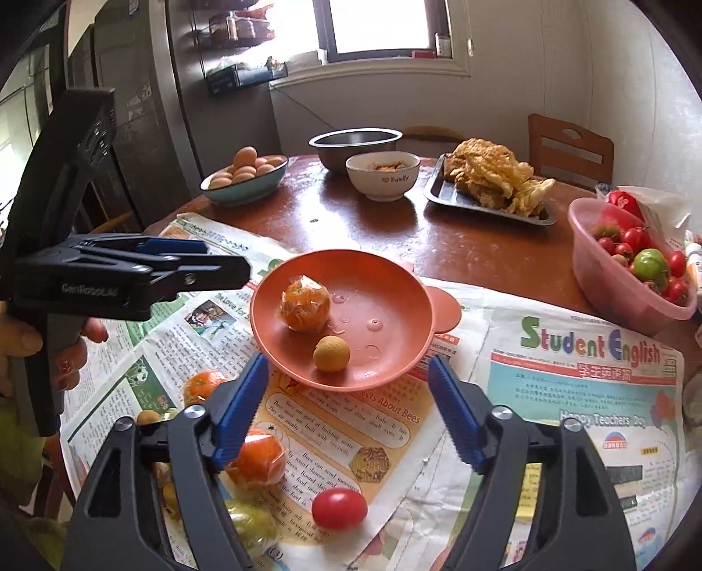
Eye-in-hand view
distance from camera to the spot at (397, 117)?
99.8 cm
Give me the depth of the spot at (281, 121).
110.1 cm
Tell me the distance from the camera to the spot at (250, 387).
9.5 cm
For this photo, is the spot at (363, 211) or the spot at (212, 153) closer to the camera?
the spot at (363, 211)
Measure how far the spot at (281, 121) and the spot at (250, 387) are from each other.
135.2 cm
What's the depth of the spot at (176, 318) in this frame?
25.0 cm
